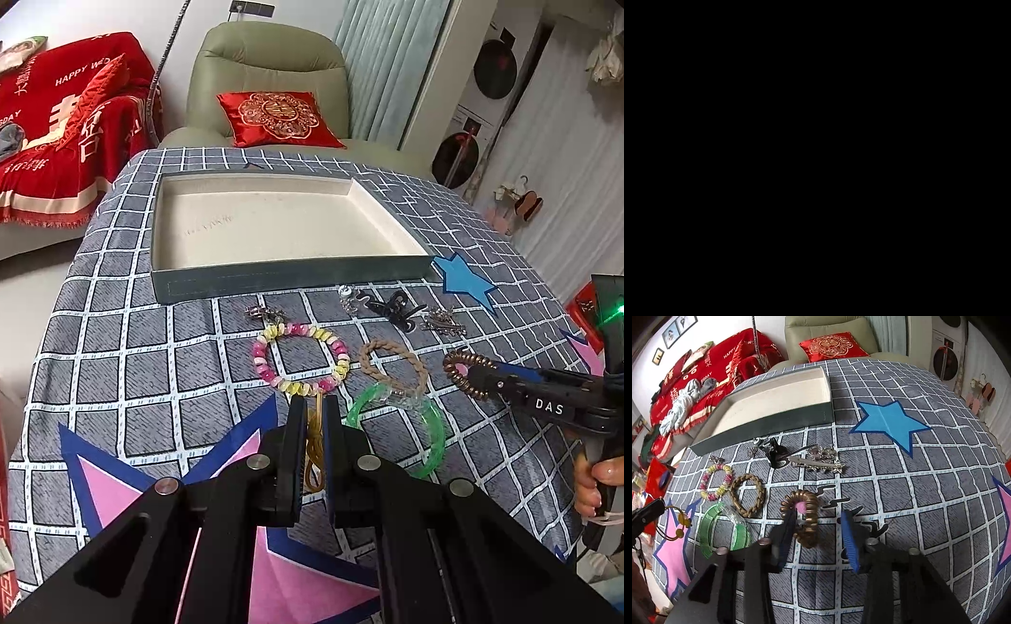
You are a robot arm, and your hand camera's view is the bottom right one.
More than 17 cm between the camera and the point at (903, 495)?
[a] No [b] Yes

a

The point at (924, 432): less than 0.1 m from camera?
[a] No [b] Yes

a

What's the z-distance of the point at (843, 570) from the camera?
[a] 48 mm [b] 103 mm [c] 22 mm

b

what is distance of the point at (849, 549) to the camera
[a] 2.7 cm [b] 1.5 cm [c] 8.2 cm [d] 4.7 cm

c

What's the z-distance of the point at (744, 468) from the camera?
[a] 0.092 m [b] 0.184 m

b

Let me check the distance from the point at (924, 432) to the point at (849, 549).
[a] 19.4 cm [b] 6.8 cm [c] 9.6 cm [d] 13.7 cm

a

